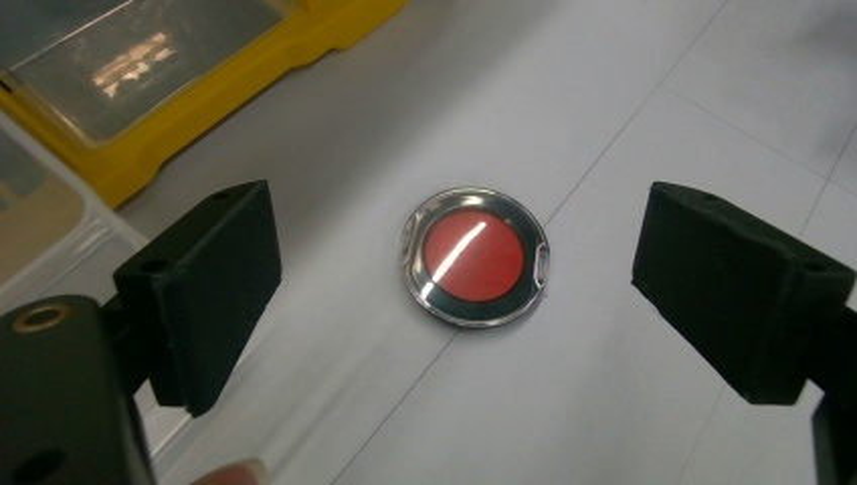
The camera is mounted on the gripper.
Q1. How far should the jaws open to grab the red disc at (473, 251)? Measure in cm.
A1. 4.0

